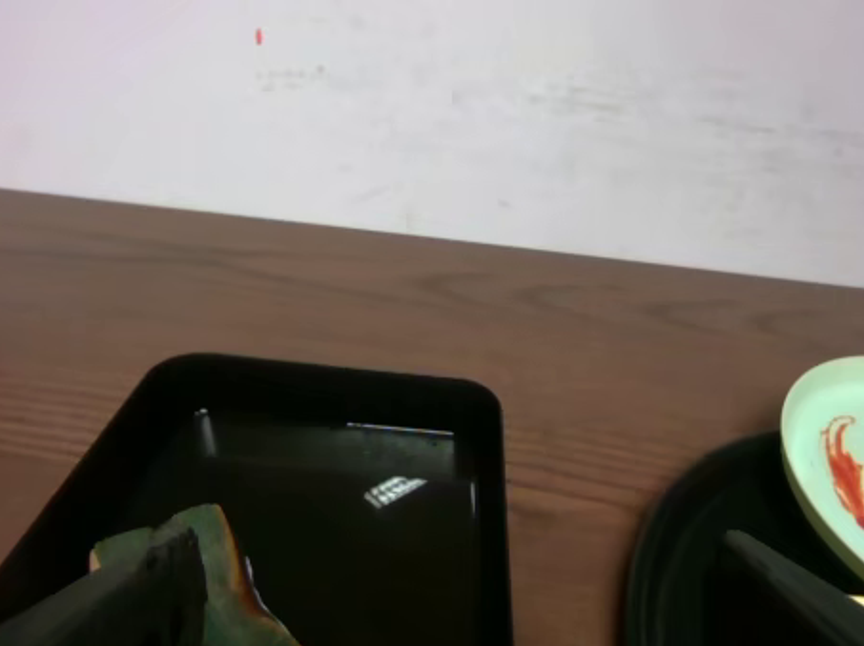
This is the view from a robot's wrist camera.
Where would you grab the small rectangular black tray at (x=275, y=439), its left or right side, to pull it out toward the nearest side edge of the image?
left
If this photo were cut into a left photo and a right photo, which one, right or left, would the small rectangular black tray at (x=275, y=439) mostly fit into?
left
